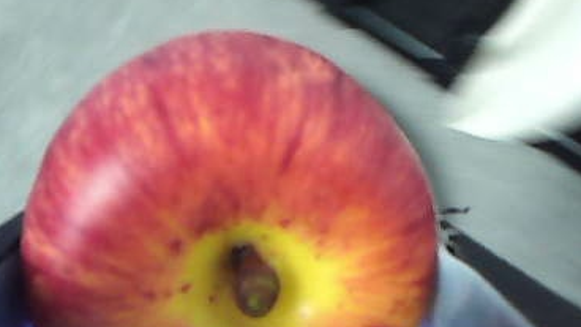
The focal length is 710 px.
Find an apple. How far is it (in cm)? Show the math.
Pixel: (228, 245)
Edges: (24, 266), (433, 213)
Apparent size = sqrt((433 - 24)^2 + (266 - 213)^2) = 412 px
Physical size: about 6.5 cm
Distance from the camera = focal length * physical size / apparent size = 710 * 6.5 / 412 = 11.2 cm
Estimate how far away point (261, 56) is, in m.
0.112
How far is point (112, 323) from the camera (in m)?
0.106
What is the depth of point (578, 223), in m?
0.386
